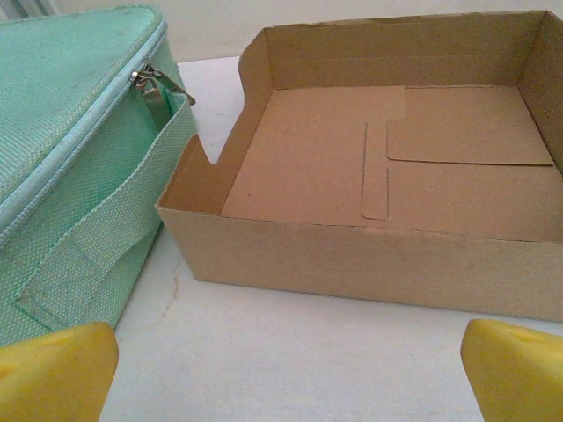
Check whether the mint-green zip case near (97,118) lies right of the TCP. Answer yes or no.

No

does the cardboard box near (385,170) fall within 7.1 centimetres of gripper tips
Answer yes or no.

No

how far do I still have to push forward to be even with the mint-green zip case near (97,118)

Looks like 9.0 centimetres.

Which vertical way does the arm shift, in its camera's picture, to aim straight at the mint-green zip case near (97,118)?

I'd say up.

